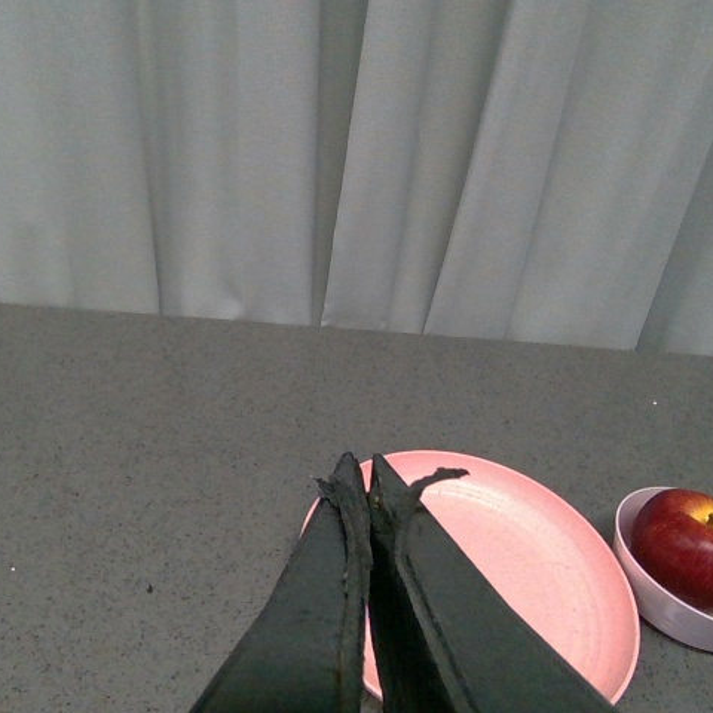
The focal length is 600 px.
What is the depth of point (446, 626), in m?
0.064
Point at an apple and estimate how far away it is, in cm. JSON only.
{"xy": [694, 541], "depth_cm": 38.7}
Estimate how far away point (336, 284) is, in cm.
69.0
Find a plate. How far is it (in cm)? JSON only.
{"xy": [532, 545], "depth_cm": 45.2}
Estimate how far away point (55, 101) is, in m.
0.596
